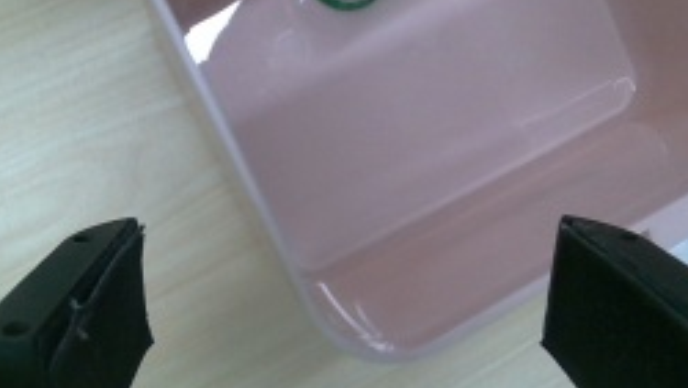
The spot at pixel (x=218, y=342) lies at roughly 265 millimetres from the camera.
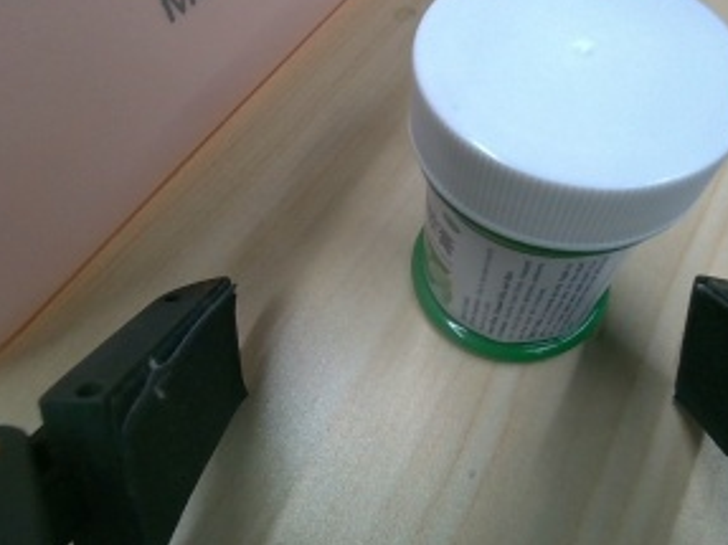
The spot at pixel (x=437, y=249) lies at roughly 86 millimetres from the camera.
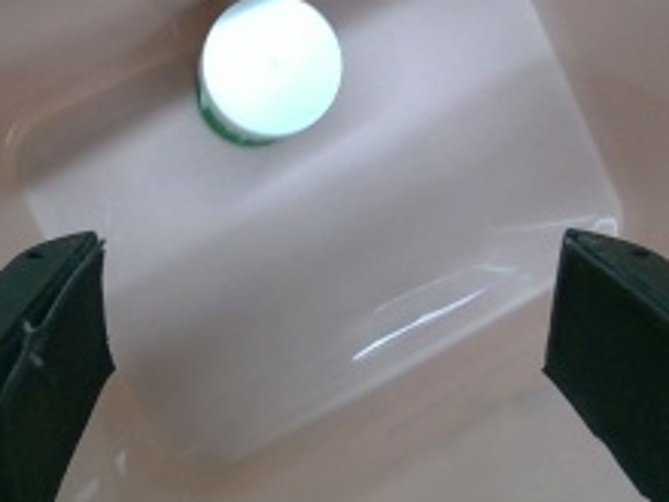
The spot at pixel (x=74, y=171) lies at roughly 224 millimetres from the camera.
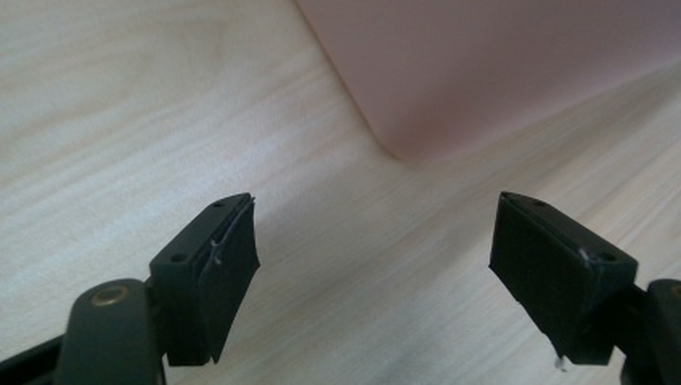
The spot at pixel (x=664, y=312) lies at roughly 58 millimetres from the camera.
